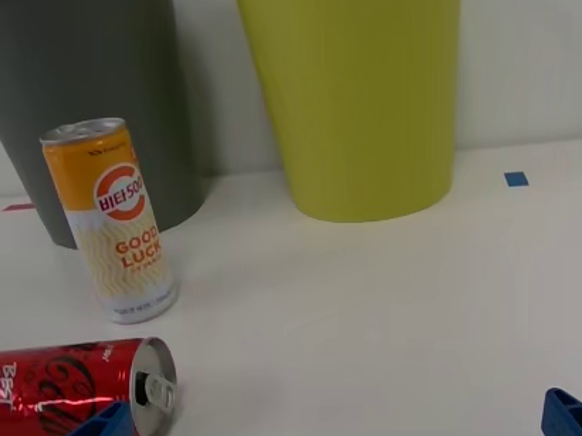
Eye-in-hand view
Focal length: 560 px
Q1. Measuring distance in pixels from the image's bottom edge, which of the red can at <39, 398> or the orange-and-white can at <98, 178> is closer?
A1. the red can

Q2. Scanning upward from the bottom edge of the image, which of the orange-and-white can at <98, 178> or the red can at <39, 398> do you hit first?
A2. the red can

